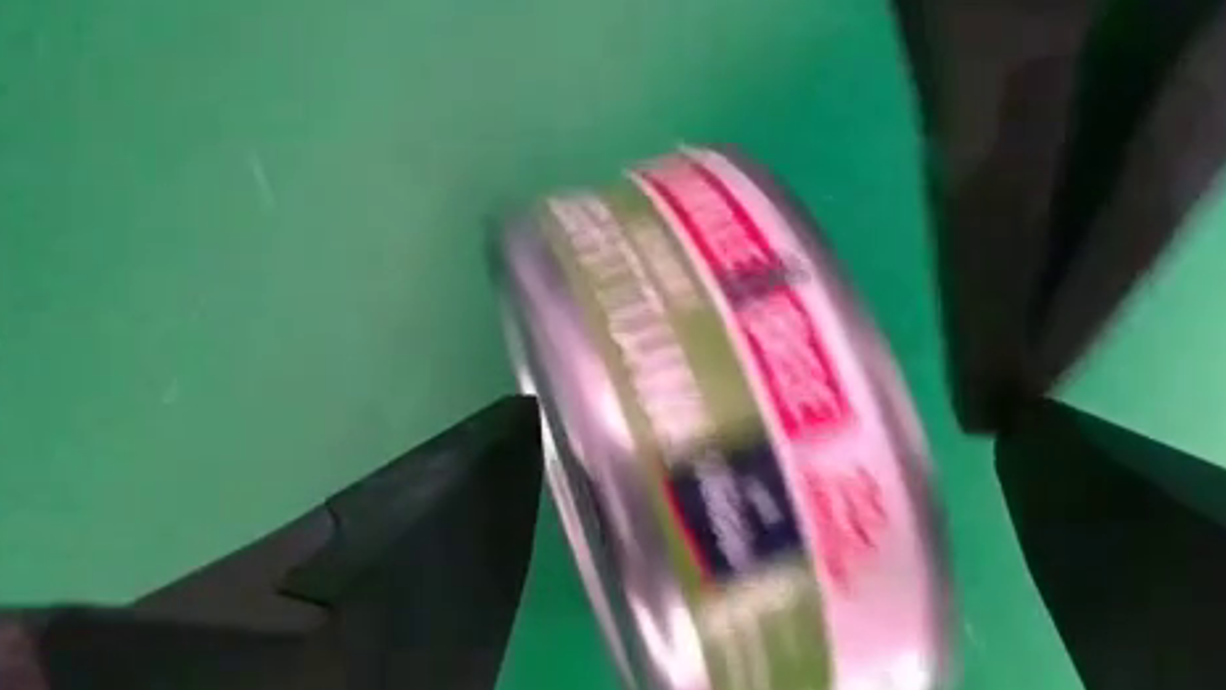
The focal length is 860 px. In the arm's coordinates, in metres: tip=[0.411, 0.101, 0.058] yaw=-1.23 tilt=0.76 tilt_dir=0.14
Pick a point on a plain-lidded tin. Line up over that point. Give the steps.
Plain-lidded tin: at (733, 440)
Spot straight below the gripper: (781, 429)
Offset right in the image ~ -0.010 m
Offset up in the image ~ -0.005 m
Image right, in the arm's axes = (cos(yaw), sin(yaw)) = (cos(-1.23), sin(-1.23)) = (0.334, -0.942)
Image up, in the arm's axes = (-sin(yaw), cos(yaw)) = (0.942, 0.334)
Move = offset right * image right + offset up * image up = -0.010 * (0.334, -0.942) + (-0.005) * (0.942, 0.334) = (-0.008, 0.008) m
New position = tip + move = (0.411, 0.101) + (-0.008, 0.008) = (0.403, 0.109) m
Length of the move = sqrt((-0.008)**2 + 0.008**2) = 0.011 m
Already lined up (within 0.02 m)? 0.011 < 0.02, so yes
